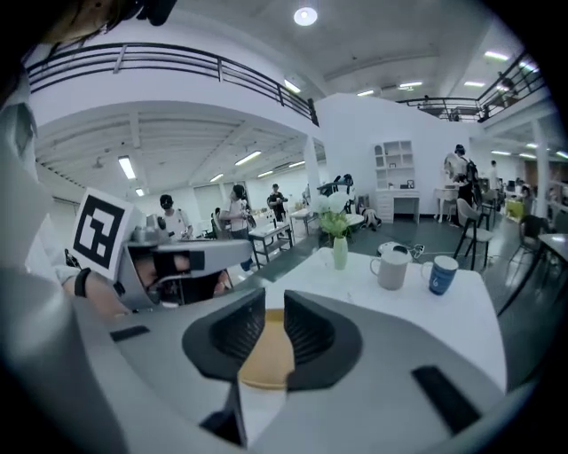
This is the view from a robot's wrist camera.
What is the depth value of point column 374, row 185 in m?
2.84
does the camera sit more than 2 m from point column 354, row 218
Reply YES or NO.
NO.
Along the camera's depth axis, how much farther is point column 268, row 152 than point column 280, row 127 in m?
1.93
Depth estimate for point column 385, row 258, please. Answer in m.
0.31
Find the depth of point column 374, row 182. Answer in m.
2.82
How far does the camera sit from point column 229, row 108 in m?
1.38
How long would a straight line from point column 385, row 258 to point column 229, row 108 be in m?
2.19
